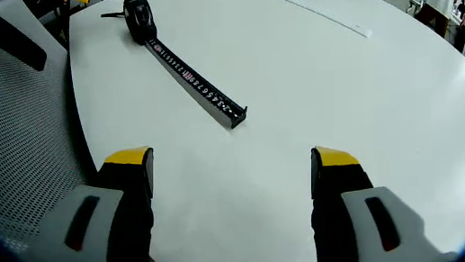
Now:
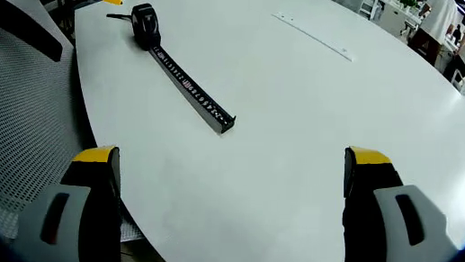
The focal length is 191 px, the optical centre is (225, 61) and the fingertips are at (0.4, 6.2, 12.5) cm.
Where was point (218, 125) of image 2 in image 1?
[226, 119]
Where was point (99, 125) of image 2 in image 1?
[92, 129]
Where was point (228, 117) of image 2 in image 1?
[239, 109]
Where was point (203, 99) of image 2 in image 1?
[207, 91]
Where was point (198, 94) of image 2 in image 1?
[201, 85]
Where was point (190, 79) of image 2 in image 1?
[191, 70]
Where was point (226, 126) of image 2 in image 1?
[236, 119]
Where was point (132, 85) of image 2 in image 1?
[128, 82]
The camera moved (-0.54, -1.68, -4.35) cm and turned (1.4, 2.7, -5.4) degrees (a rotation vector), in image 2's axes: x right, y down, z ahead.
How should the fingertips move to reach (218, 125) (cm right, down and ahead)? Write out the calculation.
In image 1: (226, 119)
Lens distortion: small
With the camera's turn undone = (226, 119) rotated by (-1.4, -2.7, 5.4) degrees = (211, 124)
Parallax in x = 211 - 218 = -7 px, too small to triangulate
Estimated depth ≈ 26.0 cm
Right of the camera ≈ -1.1 cm
Down from the camera ≈ 9.1 cm
From the fingertips = (right, down, depth) - fingertips = (-1.1, 9.1, 26.0) - (0.4, 6.2, 12.5) = (-1.5, 2.9, 13.5) cm
Between the fingers? no
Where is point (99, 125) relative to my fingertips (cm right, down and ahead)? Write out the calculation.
In image 1: (92, 129)
Lens distortion: too large to triangulate
Estimated depth ≈ 23.2 cm
Right of the camera ≈ -19.2 cm
Down from the camera ≈ 9.8 cm
From the fingertips = (right, down, depth) - fingertips = (-19.2, 9.8, 23.2) - (0.4, 6.2, 12.5) = (-19.6, 3.6, 10.7) cm
Between the fingers? no
